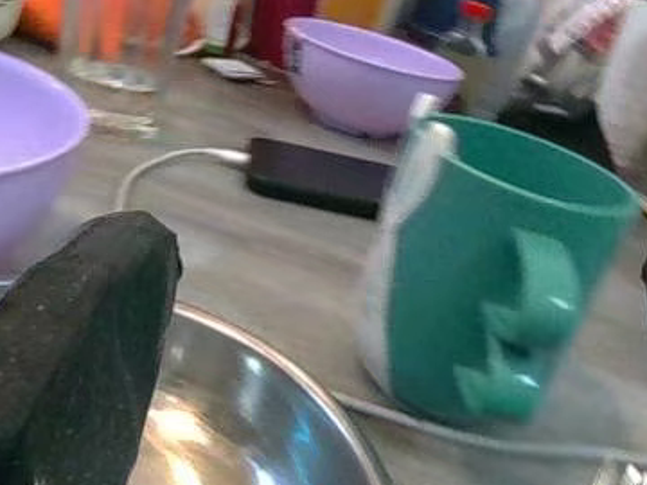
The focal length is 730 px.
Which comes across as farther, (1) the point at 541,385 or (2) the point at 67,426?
(1) the point at 541,385

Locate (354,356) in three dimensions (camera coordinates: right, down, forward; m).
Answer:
(0.012, 0.043, 0.277)

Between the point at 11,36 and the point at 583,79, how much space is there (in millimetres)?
445

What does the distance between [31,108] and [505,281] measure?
0.599ft

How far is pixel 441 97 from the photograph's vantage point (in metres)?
0.53

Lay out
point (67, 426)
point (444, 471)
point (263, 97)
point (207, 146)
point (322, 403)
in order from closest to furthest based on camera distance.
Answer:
1. point (67, 426)
2. point (322, 403)
3. point (444, 471)
4. point (207, 146)
5. point (263, 97)

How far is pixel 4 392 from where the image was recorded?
61 millimetres

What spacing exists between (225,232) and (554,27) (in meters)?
0.40

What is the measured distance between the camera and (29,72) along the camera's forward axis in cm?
27.8

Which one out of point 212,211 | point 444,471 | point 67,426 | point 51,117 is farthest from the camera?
point 212,211

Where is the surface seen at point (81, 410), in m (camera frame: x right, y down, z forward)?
(-0.023, 0.016, 0.069)

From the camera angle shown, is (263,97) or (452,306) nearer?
(452,306)

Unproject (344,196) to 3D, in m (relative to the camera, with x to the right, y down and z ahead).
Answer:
(0.011, -0.026, 0.400)

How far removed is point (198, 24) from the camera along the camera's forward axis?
24.58 inches

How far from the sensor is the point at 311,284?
0.32 metres

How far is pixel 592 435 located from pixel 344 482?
0.432 ft

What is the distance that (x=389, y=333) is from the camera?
0.25 metres

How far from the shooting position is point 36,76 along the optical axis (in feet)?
0.91

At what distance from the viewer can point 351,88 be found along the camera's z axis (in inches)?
20.09

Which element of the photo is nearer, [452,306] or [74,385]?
[74,385]

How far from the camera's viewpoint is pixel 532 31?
62.0 cm

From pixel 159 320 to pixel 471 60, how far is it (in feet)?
1.86

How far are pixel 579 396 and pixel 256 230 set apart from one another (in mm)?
163
